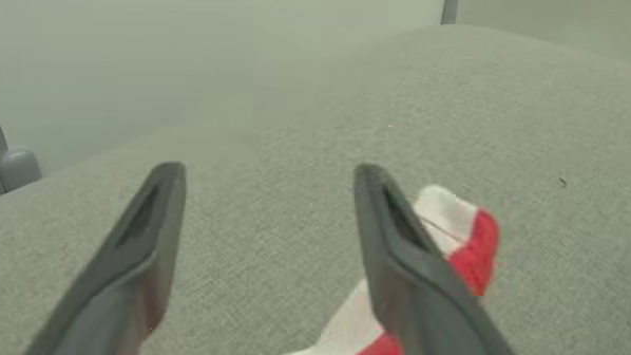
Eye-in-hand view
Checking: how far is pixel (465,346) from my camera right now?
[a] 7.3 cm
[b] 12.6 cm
[a]
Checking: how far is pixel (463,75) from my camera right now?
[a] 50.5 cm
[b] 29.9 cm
[a]
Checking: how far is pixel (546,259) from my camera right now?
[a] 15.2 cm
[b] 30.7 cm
[b]
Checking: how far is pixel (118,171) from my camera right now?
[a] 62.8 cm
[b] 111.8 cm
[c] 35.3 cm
[c]
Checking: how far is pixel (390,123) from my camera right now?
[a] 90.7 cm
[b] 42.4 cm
[b]
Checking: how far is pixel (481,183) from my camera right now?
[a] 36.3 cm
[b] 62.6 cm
[a]
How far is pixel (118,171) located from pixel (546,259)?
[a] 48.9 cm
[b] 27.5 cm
[b]
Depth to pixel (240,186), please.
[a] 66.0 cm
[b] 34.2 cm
[b]
